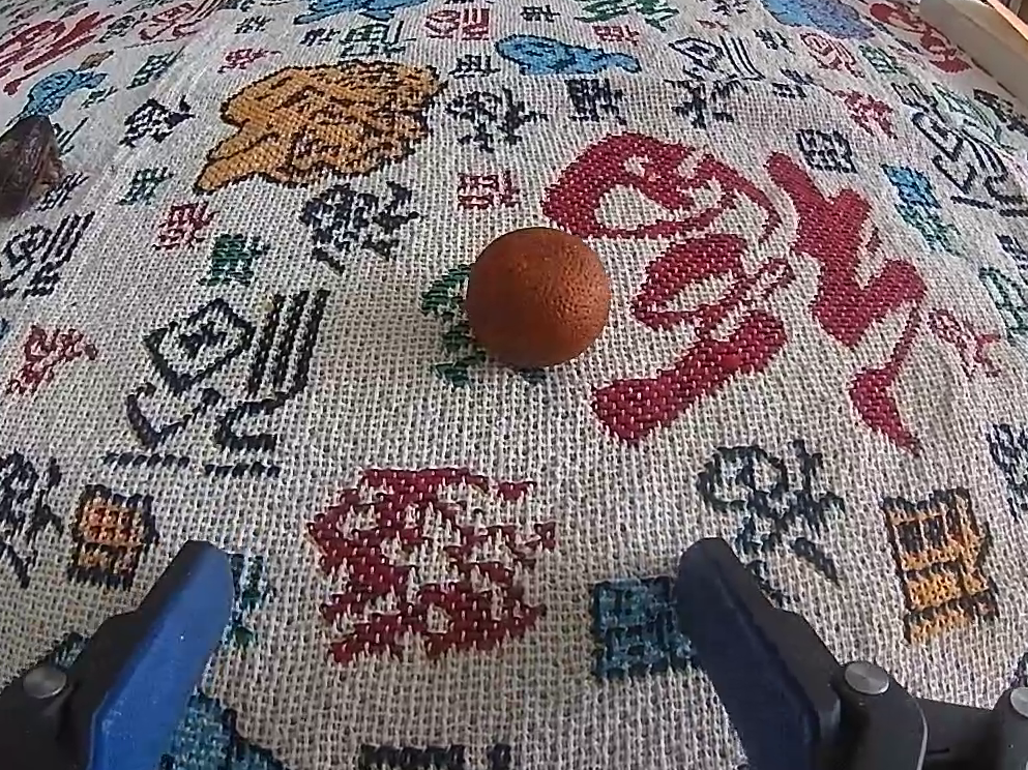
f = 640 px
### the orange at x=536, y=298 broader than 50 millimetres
No.

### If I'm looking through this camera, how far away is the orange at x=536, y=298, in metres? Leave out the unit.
0.132

